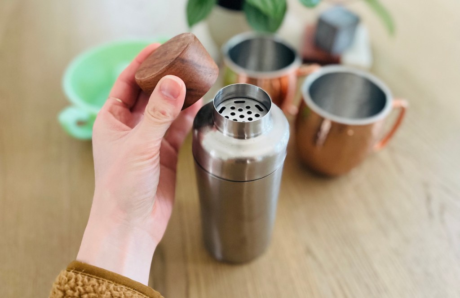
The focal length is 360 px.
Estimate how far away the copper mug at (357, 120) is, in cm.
59.8
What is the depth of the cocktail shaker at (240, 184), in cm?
41.2
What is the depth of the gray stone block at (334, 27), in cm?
81.3
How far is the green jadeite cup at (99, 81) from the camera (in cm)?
71.1
